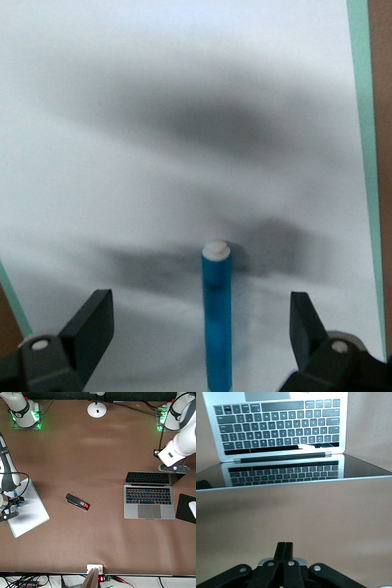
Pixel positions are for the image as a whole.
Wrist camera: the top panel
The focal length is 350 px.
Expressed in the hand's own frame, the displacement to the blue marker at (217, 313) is 0.6cm to the right, 2.0cm down and 2.9cm forward.
